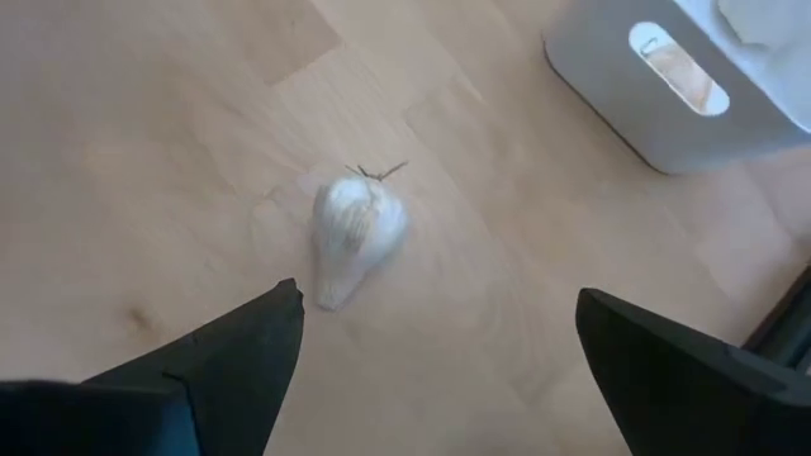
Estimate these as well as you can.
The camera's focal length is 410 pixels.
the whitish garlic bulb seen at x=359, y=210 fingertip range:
80 mm
